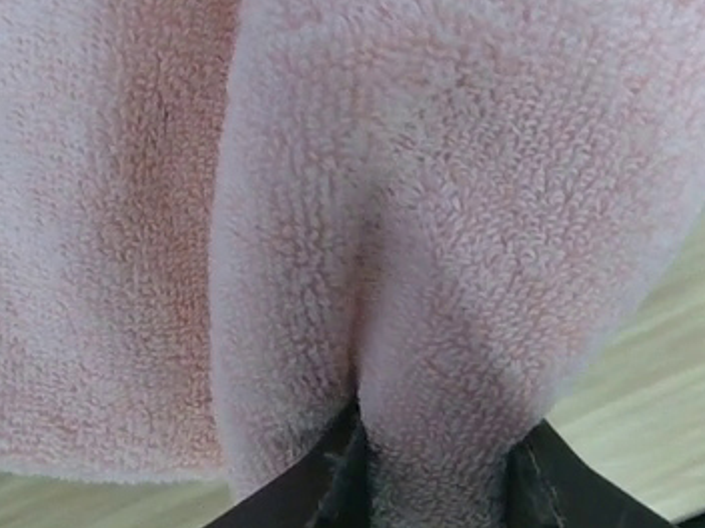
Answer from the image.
For this image, determine the depth of the spot at pixel x=703, y=175. [metres] No need to be exact. 0.11 metres.
At what distance from the camera does the spot at pixel x=677, y=143 appear? [metres] No need to be exact. 0.11 metres.
What is the true 3D distance from the spot at pixel x=447, y=339 to the spot at pixel x=677, y=143? [metres] No need to be exact. 0.04 metres.
Determine whether the spot at pixel x=73, y=105 or the spot at pixel x=615, y=283 is closer to the camera. The spot at pixel x=615, y=283.
Tell me the distance between the spot at pixel x=73, y=105 and the spot at pixel x=19, y=427. [metres] No need to be exact. 0.06 metres.
What's the camera depth reading for the spot at pixel x=633, y=375? [metres] No need to be exact. 0.17 metres.
